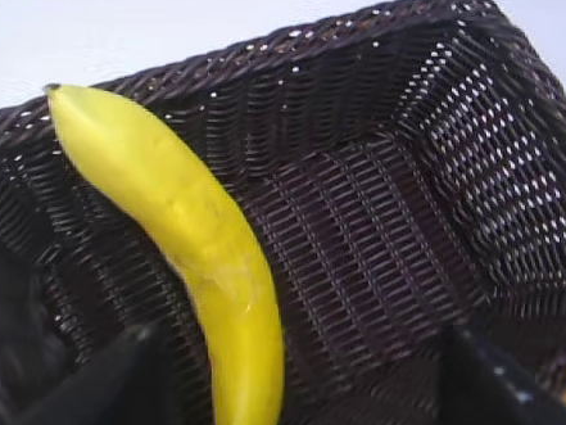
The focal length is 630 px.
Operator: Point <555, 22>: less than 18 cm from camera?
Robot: No
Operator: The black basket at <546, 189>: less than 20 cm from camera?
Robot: No
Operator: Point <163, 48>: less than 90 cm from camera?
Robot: Yes
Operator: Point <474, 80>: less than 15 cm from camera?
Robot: No
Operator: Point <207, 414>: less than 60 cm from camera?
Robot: Yes
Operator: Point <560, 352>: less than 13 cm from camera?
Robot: No
